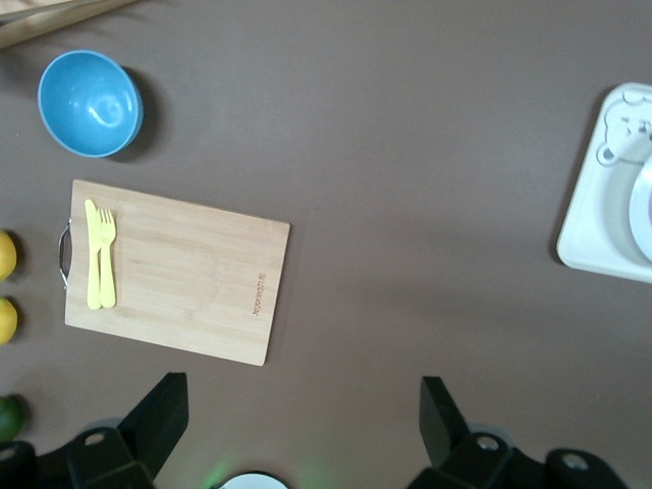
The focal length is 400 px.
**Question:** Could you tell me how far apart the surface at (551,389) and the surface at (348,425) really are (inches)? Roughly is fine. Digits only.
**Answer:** 13

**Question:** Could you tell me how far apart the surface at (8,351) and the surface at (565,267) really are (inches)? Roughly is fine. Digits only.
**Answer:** 36

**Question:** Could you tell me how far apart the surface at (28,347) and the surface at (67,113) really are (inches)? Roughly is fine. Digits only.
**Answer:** 16

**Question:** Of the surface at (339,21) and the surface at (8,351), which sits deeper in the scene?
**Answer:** surface at (8,351)

